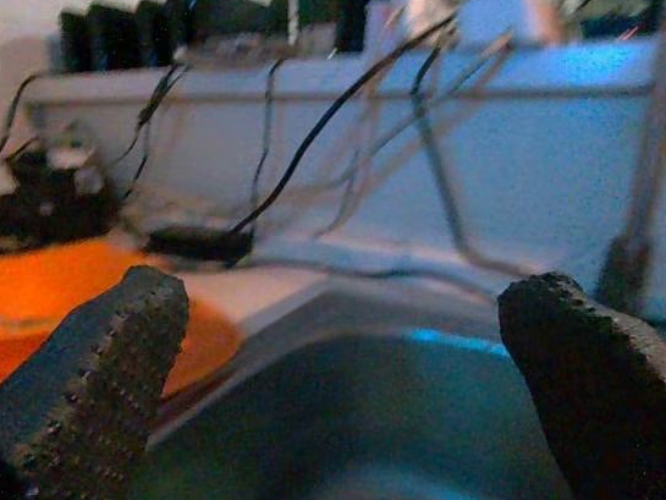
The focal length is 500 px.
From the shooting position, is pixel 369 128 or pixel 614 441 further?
pixel 369 128

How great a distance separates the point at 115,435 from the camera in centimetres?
6.7

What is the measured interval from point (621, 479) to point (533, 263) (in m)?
0.423

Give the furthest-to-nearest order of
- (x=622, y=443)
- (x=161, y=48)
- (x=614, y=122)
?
(x=161, y=48) → (x=614, y=122) → (x=622, y=443)

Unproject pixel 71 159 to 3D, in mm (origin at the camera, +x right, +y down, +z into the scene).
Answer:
(-378, -131, 692)

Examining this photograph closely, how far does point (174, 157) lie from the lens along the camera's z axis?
0.665 meters

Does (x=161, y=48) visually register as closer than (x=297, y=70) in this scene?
No

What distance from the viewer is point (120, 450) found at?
0.225 feet

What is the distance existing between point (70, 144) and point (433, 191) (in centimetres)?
57.8

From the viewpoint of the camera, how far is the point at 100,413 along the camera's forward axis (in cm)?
6.4

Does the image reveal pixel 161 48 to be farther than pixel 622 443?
Yes

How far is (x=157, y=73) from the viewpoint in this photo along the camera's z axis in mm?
632

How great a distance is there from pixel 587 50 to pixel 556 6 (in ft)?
0.204

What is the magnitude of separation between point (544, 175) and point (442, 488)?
11.44 inches

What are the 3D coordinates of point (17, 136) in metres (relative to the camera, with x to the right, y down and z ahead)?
(-0.522, -0.188, 0.787)

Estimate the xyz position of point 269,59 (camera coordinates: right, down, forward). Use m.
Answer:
(-0.070, -0.207, 0.530)

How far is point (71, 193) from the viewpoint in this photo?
2.237 ft

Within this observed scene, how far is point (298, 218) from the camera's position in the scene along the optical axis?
0.592 metres

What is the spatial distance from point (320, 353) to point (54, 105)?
66.2 centimetres

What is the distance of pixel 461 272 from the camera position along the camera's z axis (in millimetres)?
502

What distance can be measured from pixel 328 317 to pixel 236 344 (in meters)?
0.121

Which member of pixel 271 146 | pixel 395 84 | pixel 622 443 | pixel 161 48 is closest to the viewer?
pixel 622 443

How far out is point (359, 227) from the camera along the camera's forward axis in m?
0.556
